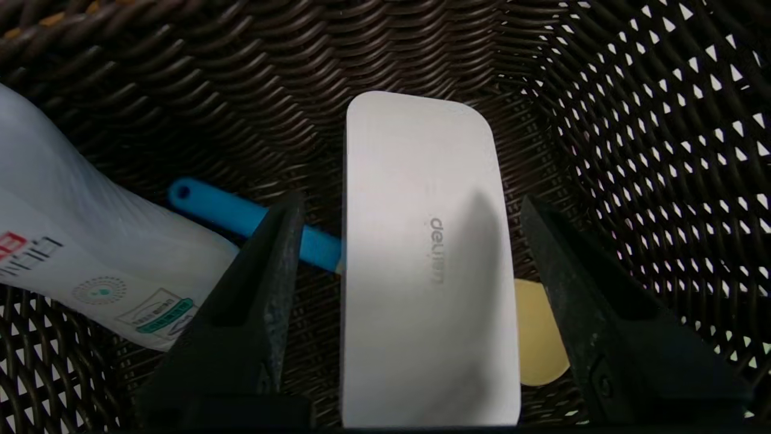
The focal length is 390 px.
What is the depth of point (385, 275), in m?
0.129
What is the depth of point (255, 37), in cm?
11.6
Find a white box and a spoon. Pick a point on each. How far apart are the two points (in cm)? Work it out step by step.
White box: pixel (427, 266), depth ~ 13.0 cm
Spoon: pixel (241, 217), depth ~ 16.7 cm
Gap across the image ~ 7.8 cm
Depth gap = 16.7 - 13.0 = 3.7 cm
Total distance = sqrt(gap across the image**2 + depth gap**2) = sqrt(7.8**2 + 3.7**2) = 8.6 cm
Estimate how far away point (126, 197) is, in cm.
11.2
